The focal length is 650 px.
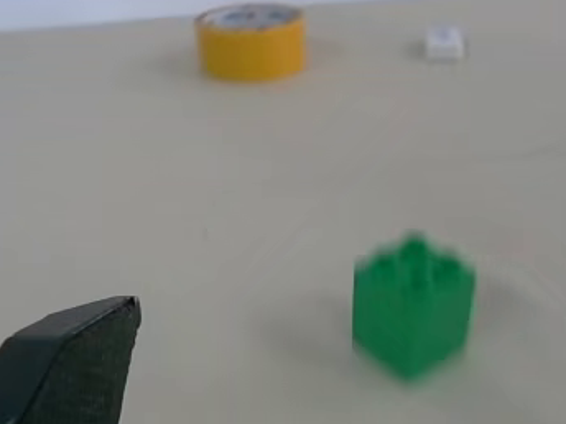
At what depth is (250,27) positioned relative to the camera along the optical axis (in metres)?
0.530

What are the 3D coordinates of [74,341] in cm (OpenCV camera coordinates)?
(-2.5, 1.6, 7.8)

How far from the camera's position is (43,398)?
6.8 cm

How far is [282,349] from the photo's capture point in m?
0.252

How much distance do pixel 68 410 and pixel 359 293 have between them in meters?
0.165

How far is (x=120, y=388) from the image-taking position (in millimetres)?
95

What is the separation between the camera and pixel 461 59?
1.826 feet

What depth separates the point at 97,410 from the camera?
8.3 centimetres

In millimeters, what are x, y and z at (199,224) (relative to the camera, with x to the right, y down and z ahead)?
(-43, 7, 345)

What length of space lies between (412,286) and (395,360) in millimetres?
32

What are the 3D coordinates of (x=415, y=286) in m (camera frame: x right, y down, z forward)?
(0.044, 0.025, 0.215)

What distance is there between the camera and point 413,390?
22.8cm

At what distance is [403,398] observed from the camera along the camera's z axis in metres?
0.225

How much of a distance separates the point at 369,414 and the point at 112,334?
0.486 feet

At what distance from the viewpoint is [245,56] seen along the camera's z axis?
20.72 inches
